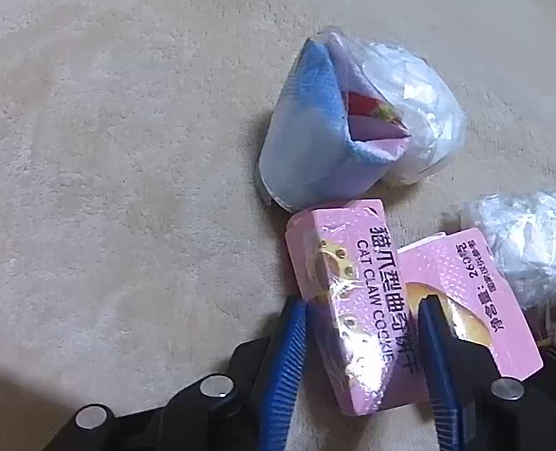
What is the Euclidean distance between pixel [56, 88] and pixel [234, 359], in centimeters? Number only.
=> 10.3
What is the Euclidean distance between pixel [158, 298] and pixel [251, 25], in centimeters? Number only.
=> 11.8
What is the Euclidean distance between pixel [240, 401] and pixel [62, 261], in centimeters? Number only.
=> 6.6
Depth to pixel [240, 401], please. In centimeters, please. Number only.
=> 8.0
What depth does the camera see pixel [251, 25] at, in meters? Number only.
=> 0.167
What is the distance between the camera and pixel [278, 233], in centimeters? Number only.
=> 14.2
